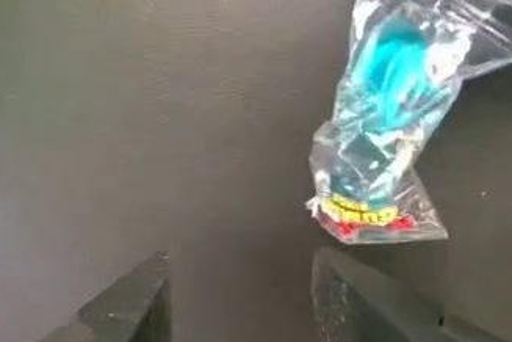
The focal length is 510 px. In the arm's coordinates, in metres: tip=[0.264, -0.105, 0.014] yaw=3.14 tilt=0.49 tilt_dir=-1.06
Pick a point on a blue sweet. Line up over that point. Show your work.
Blue sweet: pixel (382, 104)
Where the gripper would land: (267, 260)
Offset right in the picture ≈ 0.027 m
Offset up in the picture ≈ 0.034 m
Picture right, in the arm's axes = (cos(yaw), sin(yaw)) = (cos(3.14), sin(3.14)) = (-1.000, 0.002)
Picture up, in the arm's axes = (-sin(yaw), cos(yaw)) = (-0.002, -1.000)
Move = offset right × picture right + offset up × picture up = 0.027 × (-1.000, 0.002) + 0.034 × (-0.002, -1.000) = (-0.027, -0.034) m
Goal = tip + move = (0.264, -0.105) + (-0.027, -0.034) = (0.237, -0.139) m
Length of the move = √((-0.027)² + (-0.034)²) = 0.043 m
Lined up before the move (within 0.02 m)? 0.043 ≥ 0.02, so no
